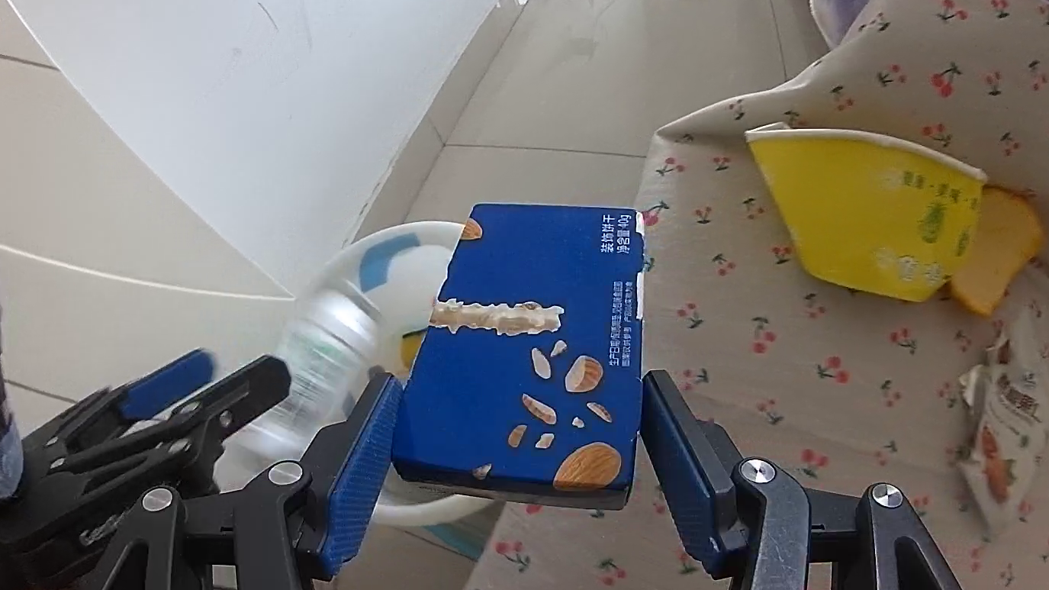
To grasp the blue biscuit box, the gripper must open about 5.6 cm.
Seen from the camera, the blue biscuit box lies at a depth of 10.6 cm.
